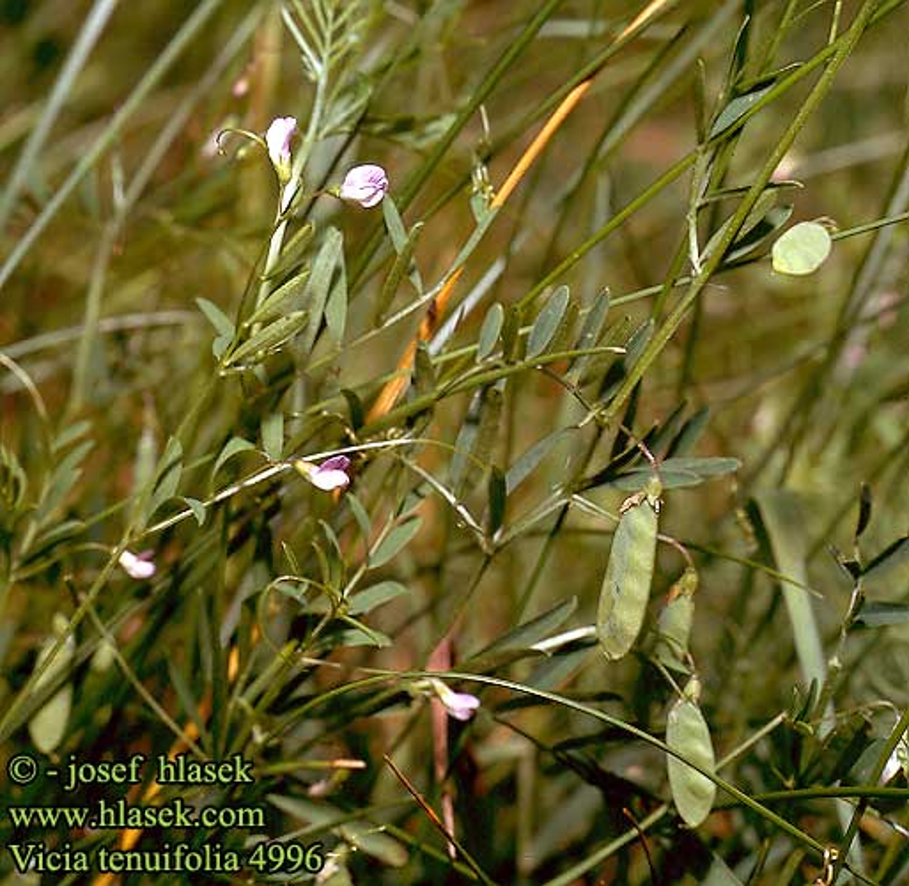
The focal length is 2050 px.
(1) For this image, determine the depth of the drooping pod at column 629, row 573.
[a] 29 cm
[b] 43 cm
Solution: [a]
